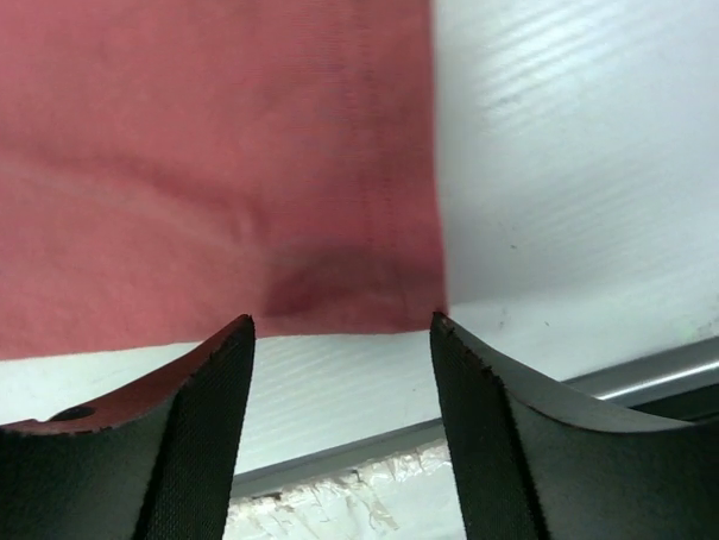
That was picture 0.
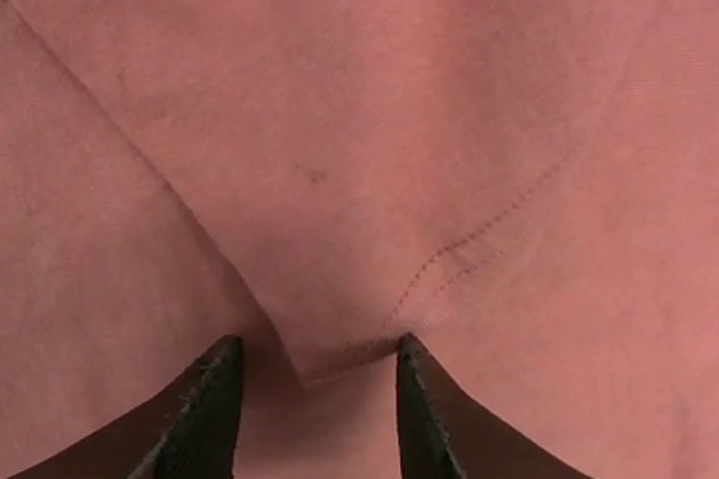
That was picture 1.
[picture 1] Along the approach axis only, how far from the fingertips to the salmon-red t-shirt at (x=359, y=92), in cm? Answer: 3.2
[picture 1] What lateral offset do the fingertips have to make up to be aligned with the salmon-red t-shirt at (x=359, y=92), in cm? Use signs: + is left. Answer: -1.0
